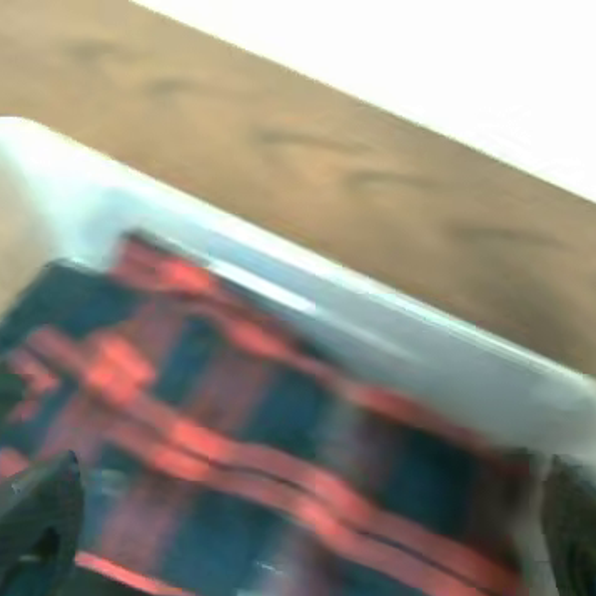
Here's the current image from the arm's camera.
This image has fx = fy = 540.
1. Is the fingertip distance to the container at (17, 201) shorter than 20 cm?
(A) No (B) Yes
A
